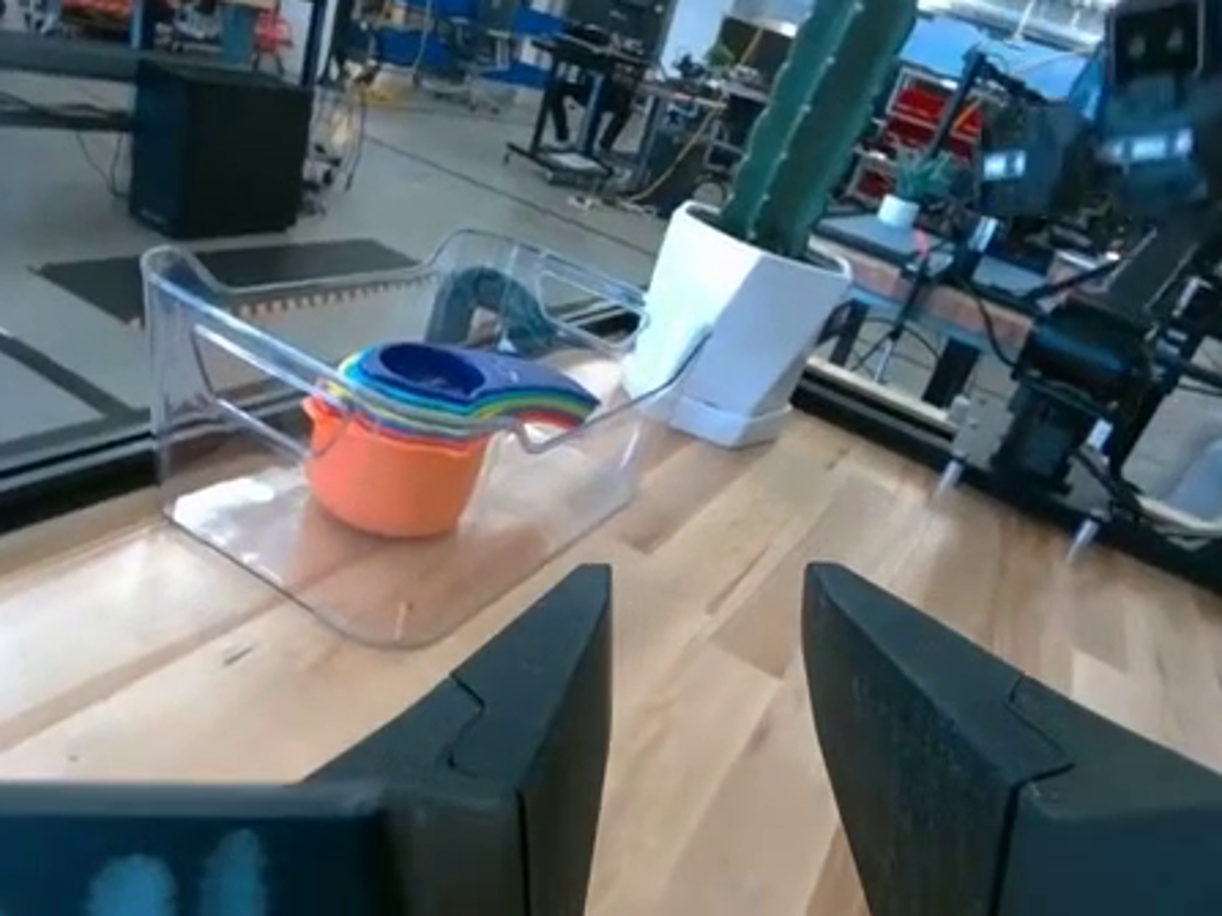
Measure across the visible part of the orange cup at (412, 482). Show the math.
Real span ≈ 7.3 cm
Endpoints: (309, 459), (471, 495)
Apparent span = √((471 − 309)² + (495 − 459)²) = 166 px
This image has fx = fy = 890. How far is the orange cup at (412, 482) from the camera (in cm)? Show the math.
Distance = focal length × real span ÷ apparent span = 890 × 7.3 ÷ 166 = 39.1 cm
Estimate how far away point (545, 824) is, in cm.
6.4
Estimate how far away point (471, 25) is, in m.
4.865
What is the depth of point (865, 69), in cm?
54.9
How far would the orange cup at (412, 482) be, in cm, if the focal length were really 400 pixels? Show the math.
Distance = focal length × real span ÷ apparent span = 400 × 7.3 ÷ 166 = 17.6 cm
